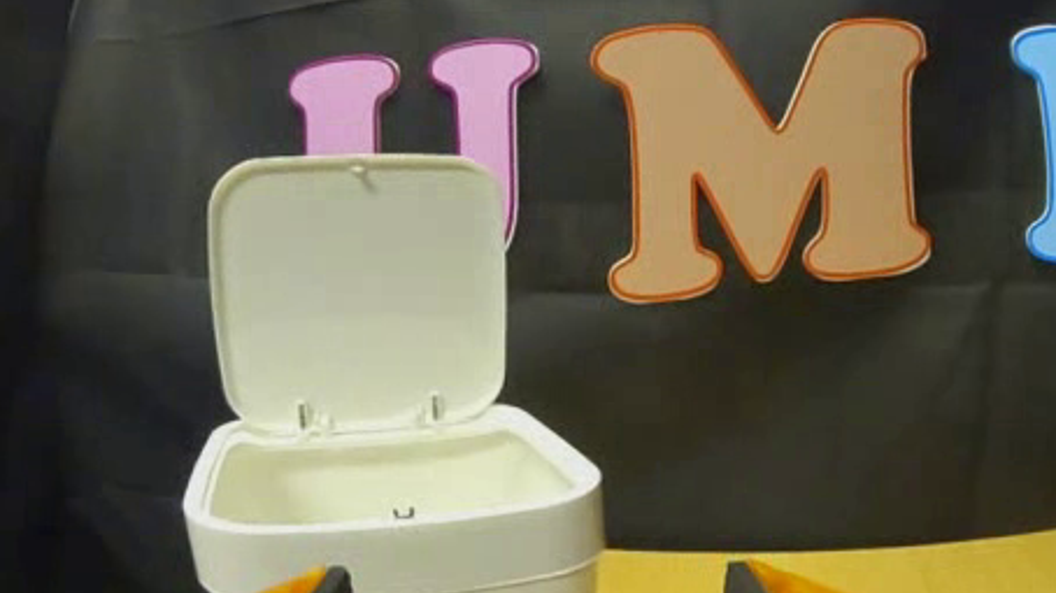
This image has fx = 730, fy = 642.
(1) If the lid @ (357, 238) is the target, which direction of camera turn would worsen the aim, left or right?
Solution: Right
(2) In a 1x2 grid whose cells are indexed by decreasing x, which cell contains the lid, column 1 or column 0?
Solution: Column 1
